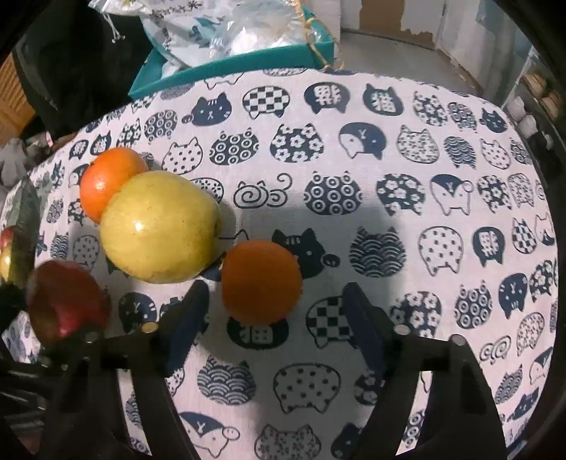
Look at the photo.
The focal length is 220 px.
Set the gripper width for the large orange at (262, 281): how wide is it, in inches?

The large orange at (262, 281): about 1.6 inches.

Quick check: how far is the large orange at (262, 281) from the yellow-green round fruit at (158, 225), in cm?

Roughly 5.7 centimetres in a straight line.

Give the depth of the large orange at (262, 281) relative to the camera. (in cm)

The depth is 10.1 centimetres.

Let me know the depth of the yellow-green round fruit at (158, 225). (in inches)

3.8 inches.

